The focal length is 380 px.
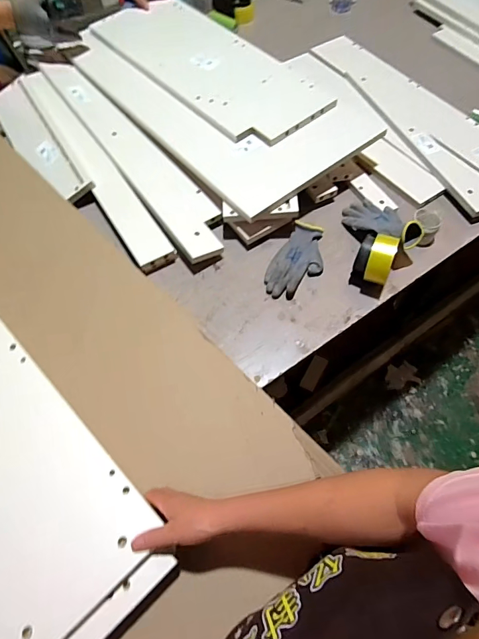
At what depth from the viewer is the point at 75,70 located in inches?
43.77

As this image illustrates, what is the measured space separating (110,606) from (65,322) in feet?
1.406

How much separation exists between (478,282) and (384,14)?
1.007 meters

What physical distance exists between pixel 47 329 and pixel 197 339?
9.79 inches

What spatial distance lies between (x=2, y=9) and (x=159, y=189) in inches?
23.95

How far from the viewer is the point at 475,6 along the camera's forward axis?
1.342m

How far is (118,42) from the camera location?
1.142m

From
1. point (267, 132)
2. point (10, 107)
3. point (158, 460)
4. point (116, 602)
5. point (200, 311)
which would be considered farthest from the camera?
point (10, 107)

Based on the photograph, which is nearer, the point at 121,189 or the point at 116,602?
the point at 116,602

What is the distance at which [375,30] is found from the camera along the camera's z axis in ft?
4.489

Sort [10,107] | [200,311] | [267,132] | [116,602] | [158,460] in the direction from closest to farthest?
[116,602], [158,460], [200,311], [267,132], [10,107]

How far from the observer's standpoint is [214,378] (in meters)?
0.664

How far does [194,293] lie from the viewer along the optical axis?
825 mm

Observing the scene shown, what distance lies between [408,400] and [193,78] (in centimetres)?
127.3

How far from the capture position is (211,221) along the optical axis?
0.884 m

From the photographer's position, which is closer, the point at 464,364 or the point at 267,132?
the point at 267,132

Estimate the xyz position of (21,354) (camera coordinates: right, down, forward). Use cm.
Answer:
(-33.8, 5.7, 60.4)

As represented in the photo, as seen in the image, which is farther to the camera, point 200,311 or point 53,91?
point 53,91

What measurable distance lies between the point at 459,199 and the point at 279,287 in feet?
1.641

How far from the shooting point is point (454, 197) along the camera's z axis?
0.921 metres

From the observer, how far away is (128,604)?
0.458 meters

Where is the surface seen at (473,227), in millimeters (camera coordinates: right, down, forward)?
(545, -211, 896)

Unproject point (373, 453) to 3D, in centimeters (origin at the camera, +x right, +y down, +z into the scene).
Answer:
(48.8, 48.8, 134.5)
